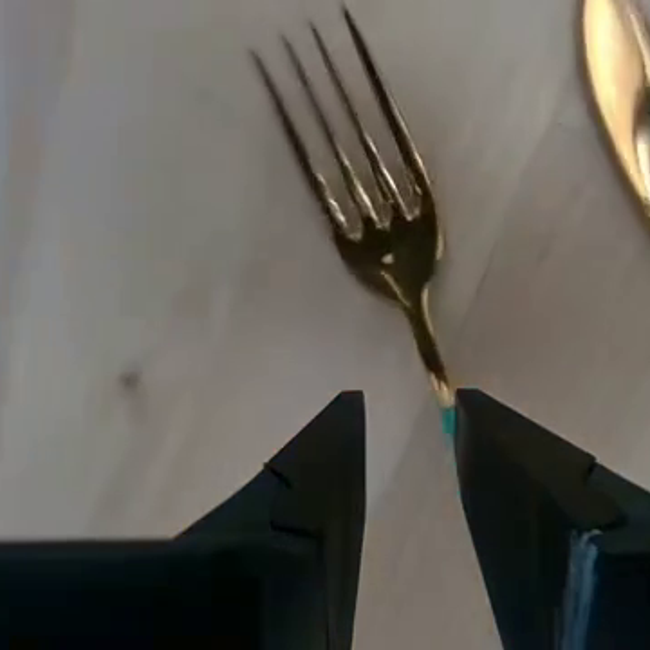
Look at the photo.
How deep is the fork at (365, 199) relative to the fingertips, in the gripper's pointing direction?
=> 23 mm from the fingertips.
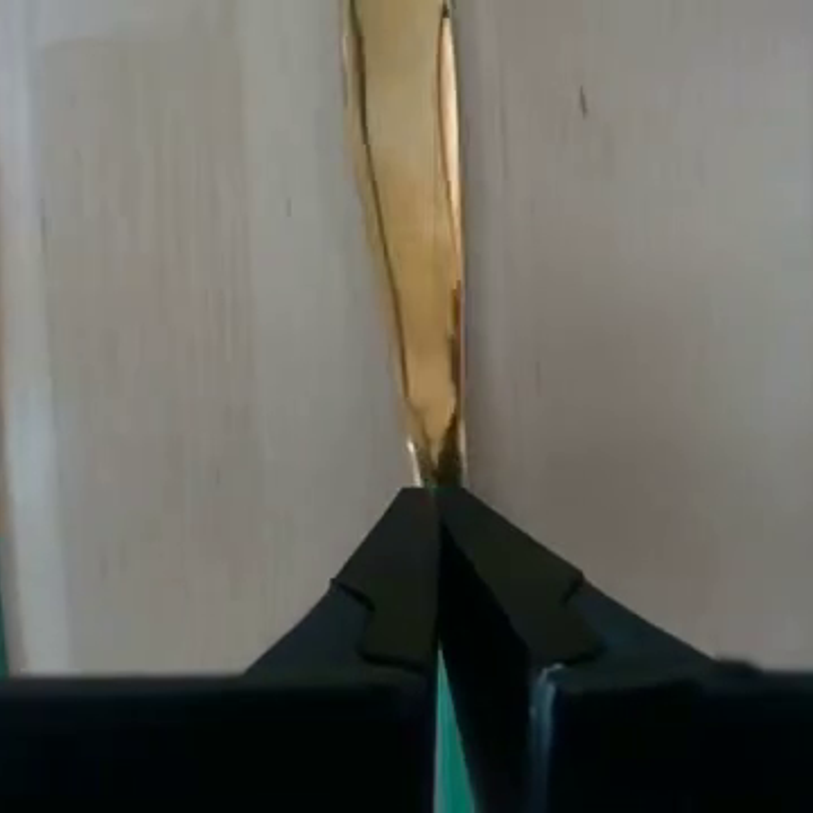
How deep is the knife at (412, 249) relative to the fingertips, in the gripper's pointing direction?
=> 28 mm from the fingertips.
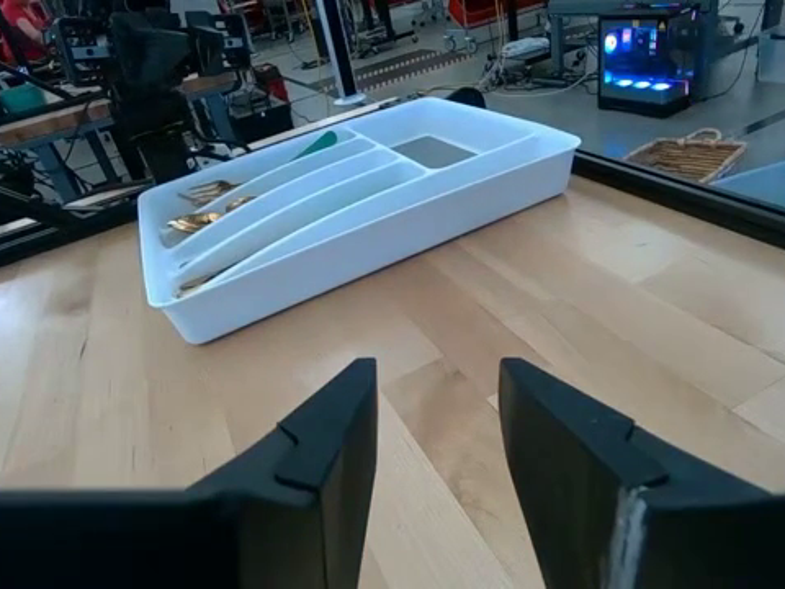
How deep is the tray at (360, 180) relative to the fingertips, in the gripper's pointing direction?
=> 436 mm from the fingertips.
